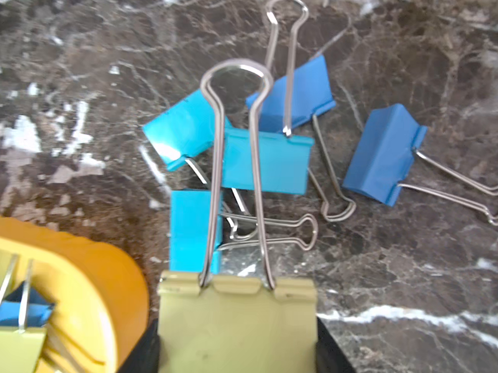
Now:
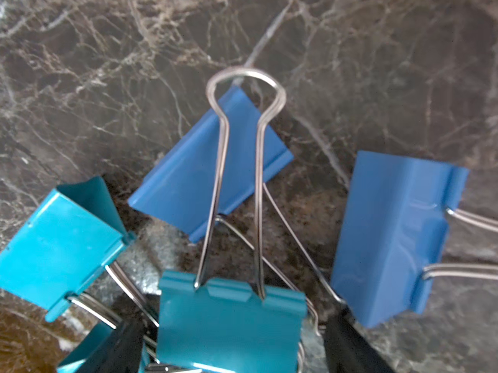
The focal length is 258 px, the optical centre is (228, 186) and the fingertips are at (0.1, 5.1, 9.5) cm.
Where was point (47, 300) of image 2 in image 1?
[172, 156]
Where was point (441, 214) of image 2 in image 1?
[411, 152]
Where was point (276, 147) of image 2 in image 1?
[328, 95]
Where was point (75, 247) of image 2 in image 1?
[202, 124]
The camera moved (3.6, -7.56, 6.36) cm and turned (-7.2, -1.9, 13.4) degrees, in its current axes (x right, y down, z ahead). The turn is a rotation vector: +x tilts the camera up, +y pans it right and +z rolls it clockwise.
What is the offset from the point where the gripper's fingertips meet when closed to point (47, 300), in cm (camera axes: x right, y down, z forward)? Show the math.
Match in image 1: (172, 156)
Lens distortion: small
Corrected for the turn = (172, 156) rotated by (7.2, 1.9, -13.4) degrees = (171, 136)
Shift in y = 136 - 300 = -164 px
Pixels from centre = 136 - 186 = -50 px
Depth = (focal length * move down - pixels from centre * move ahead) / shift = (258 * (-7.56) - (-50) * 6.36) / (-164) = (-1950.48 - (-318)) / (-164) = -1632.48 / (-164) = 10.0 cm
Right of the camera ~ -7.0 cm
Down from the camera ~ 4.1 cm
From the fingertips = (right, down, depth) - fingertips = (-7.0, 4.1, 10.0) - (0.1, 5.1, 9.5) = (-7.1, -1.0, 0.5) cm
Would closing now pinch that exact spot? no
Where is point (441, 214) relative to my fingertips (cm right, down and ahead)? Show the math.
Match in image 1: (411, 152)
Lens distortion: small
Corrected for the turn = (411, 152) rotated by (7.2, 1.9, -13.4) degrees = (413, 72)
Shift in y = 72 - 214 = -142 px
Pixels from centre = 72 - 186 = -114 px
Depth = (focal length * move down - pixels from centre * move ahead) / shift = (258 * (-7.56) - (-114) * 6.36) / (-142) = (-1950.48 - (-725.04)) / (-142) = -1225.44 / (-142) = 8.6 cm
Right of the camera = (x - centre x) * depth / focal length = (441 - 228) * 8.6 / 258 = 7.1 cm
Down from the camera = (y - centre y) * depth / focal length = (214 - 186) * 8.6 / 258 = 0.9 cm
From the fingertips = (right, down, depth) - fingertips = (7.1, 0.9, 8.6) - (0.1, 5.1, 9.5) = (7.0, -4.2, -0.9) cm
Would closing now pinch that exact spot? no
